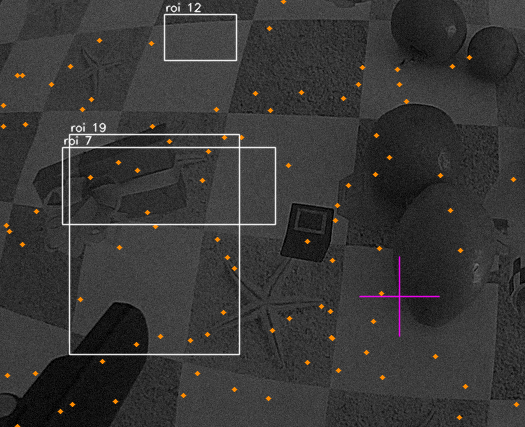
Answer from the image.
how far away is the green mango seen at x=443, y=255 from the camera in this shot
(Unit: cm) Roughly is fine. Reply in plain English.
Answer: The camera sees the green mango seen at x=443, y=255 at a depth of 15 centimetres.
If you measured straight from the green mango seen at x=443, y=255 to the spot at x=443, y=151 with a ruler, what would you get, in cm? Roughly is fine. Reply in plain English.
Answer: Measured in 3D, the distance from the green mango seen at x=443, y=255 to the spot at x=443, y=151 is 4 centimetres.
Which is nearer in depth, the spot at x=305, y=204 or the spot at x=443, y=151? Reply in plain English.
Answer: Comparing the spot at x=305, y=204 and the spot at x=443, y=151, the smaller distance from the camera belongs to the spot at x=443, y=151.
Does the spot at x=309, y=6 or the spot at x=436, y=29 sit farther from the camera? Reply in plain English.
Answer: Seen from the camera, of the spot at x=309, y=6 and the spot at x=436, y=29 the further one is the spot at x=309, y=6.
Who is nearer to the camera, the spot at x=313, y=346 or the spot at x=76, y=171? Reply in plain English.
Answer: Of the spot at x=313, y=346 and the spot at x=76, y=171, the shallower in depth is the spot at x=313, y=346.
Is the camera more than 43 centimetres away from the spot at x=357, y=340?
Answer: No.
